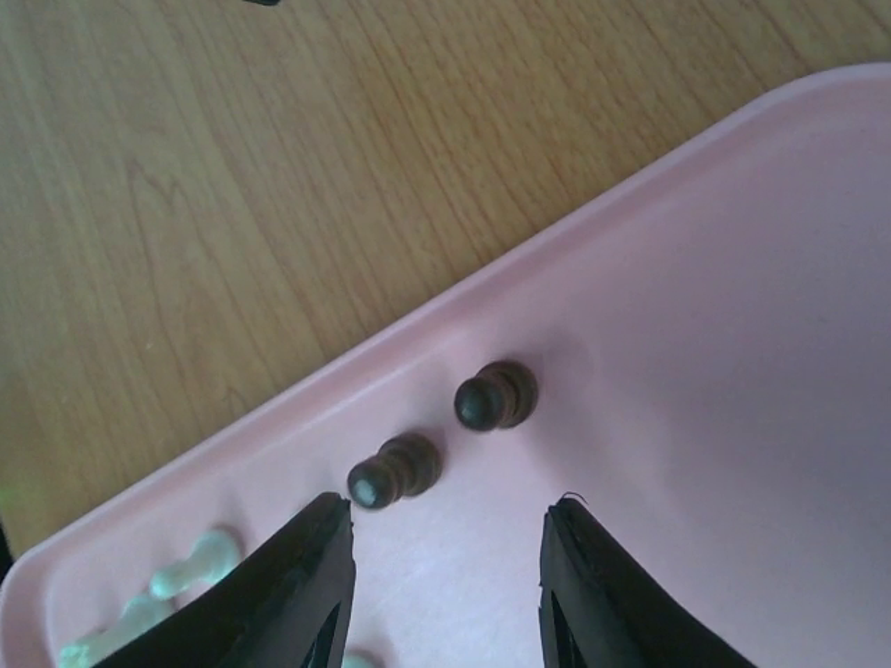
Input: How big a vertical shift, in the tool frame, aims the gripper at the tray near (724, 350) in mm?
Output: For the arm to point straight at the tray near (724, 350), its up/down shift in the gripper's own frame is 18 mm up.
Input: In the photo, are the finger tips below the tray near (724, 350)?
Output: Yes.
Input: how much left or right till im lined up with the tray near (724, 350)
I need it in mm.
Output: Centering the tool tip on the tray near (724, 350) calls for a sideways translation of 58 mm right.
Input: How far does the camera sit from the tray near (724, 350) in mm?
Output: The distance from the camera to the tray near (724, 350) is 116 mm.
